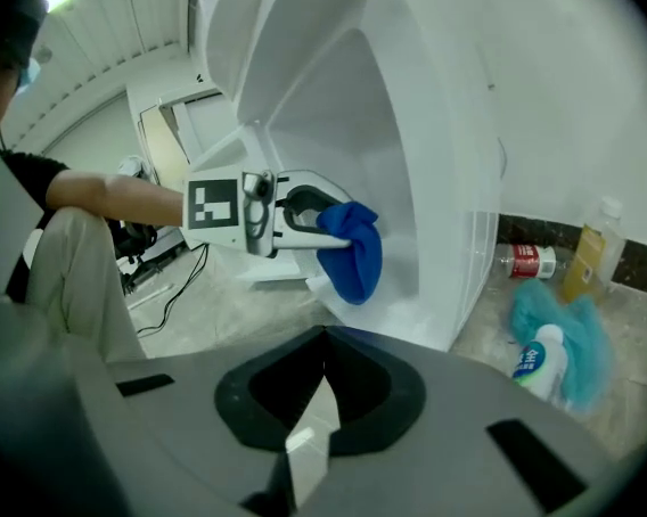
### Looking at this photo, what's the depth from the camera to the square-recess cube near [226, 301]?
not in view

